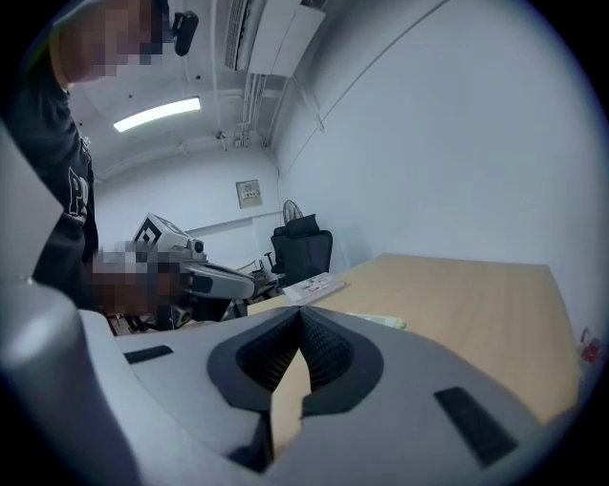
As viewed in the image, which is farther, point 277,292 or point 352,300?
point 277,292

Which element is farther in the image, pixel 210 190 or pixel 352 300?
pixel 210 190

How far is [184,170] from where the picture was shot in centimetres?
216.8

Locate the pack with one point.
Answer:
(385, 322)

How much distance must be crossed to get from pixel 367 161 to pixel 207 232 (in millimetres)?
2862

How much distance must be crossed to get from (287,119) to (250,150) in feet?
3.897

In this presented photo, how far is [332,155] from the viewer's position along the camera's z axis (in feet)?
4.292

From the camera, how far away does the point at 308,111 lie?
4.579 ft

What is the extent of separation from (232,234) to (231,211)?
1.513 ft

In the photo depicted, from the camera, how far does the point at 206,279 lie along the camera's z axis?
0.143 metres

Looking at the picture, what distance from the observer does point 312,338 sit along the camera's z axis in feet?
0.297

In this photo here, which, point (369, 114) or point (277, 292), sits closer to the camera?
point (369, 114)

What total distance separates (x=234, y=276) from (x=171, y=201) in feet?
10.776

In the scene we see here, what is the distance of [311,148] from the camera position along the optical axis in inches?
63.14

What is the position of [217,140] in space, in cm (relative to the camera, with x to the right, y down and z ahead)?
(-170.5, -199.5, 217.9)

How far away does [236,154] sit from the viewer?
2.578 meters

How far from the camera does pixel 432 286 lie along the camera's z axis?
17.76 inches

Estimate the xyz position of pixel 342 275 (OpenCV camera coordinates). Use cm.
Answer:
(22.4, 19.1, 81.9)
